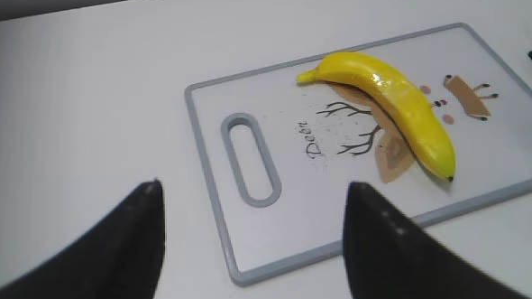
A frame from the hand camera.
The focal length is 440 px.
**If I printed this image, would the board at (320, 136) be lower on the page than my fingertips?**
No.

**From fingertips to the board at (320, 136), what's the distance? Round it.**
0.35 metres away.

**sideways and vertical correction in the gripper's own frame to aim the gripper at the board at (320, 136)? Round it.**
Go 0.07 metres to the right and 0.13 metres down.

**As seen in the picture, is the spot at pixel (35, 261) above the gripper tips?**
No.

